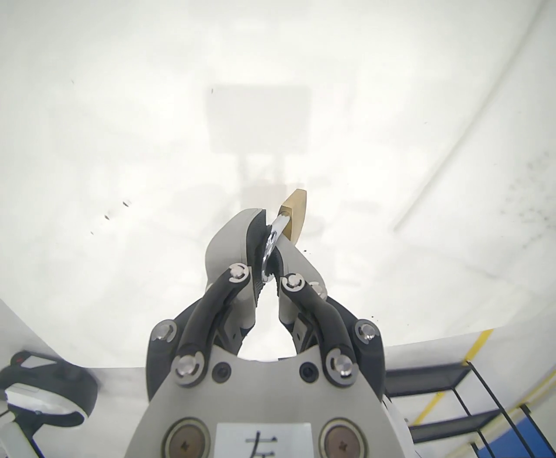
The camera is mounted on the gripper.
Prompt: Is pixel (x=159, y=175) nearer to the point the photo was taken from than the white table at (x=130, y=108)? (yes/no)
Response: No

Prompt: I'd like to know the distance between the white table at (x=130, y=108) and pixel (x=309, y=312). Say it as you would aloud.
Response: One hundred sixty-two millimetres

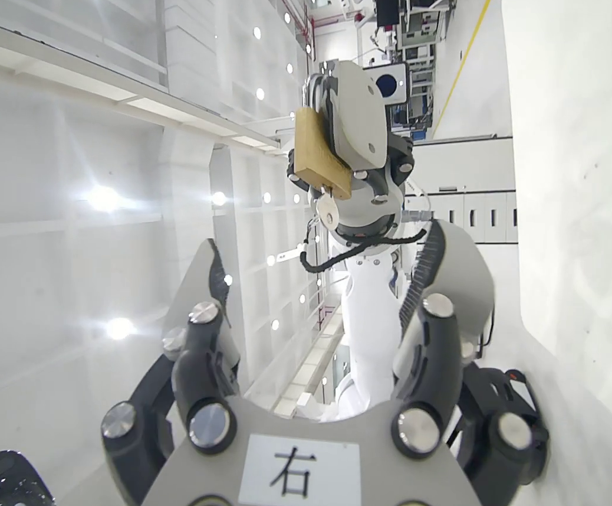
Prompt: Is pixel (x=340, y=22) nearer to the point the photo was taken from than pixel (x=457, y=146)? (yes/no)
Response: No

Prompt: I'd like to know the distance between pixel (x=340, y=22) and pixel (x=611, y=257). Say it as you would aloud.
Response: Seven thousand seven hundred twelve millimetres

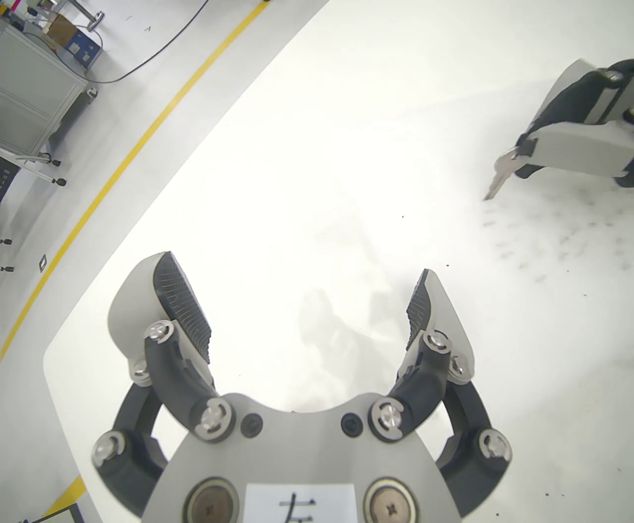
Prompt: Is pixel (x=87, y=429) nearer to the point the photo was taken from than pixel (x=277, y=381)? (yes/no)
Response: No

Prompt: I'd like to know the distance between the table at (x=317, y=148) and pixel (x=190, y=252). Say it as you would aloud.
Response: Two hundred one millimetres

